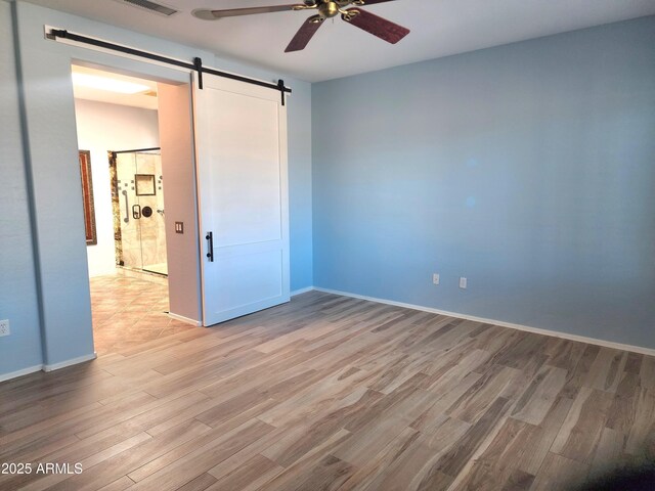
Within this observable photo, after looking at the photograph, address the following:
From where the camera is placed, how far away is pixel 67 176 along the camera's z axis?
10.3ft

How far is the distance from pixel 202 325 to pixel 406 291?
7.55 ft

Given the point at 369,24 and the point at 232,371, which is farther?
the point at 232,371

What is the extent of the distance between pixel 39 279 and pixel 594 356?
441 centimetres

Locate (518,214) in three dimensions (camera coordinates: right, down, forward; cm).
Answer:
(183, -30, 396)

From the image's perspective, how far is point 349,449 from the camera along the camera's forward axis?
2.24 meters

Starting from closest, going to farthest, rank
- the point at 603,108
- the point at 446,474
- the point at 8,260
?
the point at 446,474
the point at 8,260
the point at 603,108

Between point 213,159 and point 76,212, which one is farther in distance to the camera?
point 213,159

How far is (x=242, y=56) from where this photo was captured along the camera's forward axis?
4133mm

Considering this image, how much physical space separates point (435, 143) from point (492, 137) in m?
0.59

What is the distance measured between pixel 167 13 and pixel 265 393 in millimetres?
2852

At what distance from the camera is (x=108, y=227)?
676 cm

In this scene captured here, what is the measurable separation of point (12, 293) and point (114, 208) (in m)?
4.10

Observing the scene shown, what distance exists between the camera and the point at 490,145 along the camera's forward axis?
405 centimetres

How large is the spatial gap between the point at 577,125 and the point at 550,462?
283cm

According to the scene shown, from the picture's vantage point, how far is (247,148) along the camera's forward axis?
14.4 ft

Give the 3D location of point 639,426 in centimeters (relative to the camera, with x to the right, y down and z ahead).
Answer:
(183, 106, 242)

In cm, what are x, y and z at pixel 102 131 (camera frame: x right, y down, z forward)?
(-358, -182, 658)

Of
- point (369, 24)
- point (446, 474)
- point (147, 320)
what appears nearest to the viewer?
point (446, 474)

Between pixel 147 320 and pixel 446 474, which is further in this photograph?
pixel 147 320

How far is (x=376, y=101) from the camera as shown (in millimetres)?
4793

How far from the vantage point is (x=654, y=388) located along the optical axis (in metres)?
2.87

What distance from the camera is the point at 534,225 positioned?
388cm
